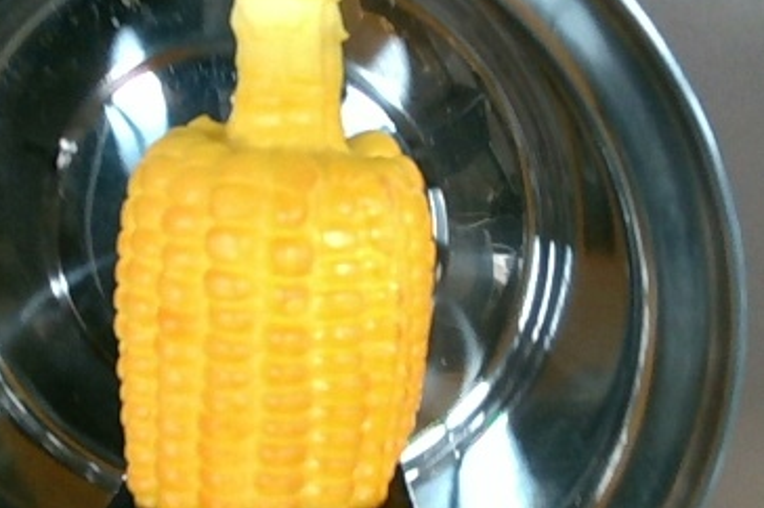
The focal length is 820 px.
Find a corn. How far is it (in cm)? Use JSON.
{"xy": [273, 360], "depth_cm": 10.9}
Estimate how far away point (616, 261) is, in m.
0.197
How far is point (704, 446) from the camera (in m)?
0.182
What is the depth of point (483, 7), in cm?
17.6
